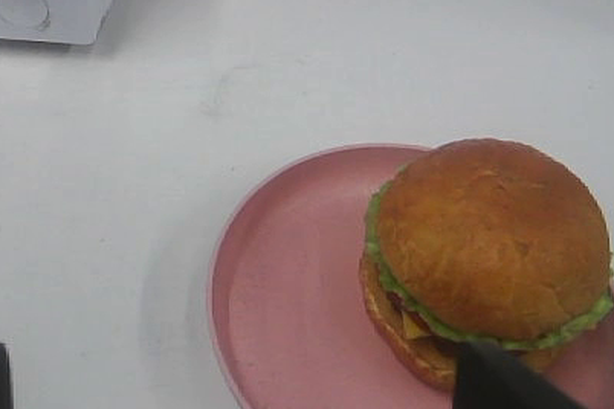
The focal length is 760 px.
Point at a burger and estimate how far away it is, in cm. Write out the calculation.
Position in the image: (486, 249)
Endpoints: (362, 285), (607, 232)
Apparent size = √((607 − 362)² + (285 − 232)²) = 251 px
True size ≈ 11.8 cm
Distance from the camera = focal length × true size ÷ apparent size = 760 × 11.8 ÷ 251 = 35.7 cm
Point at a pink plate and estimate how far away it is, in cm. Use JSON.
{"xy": [310, 370], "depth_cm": 38.4}
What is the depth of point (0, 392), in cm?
11.1
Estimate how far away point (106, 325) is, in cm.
40.4
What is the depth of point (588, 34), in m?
0.572
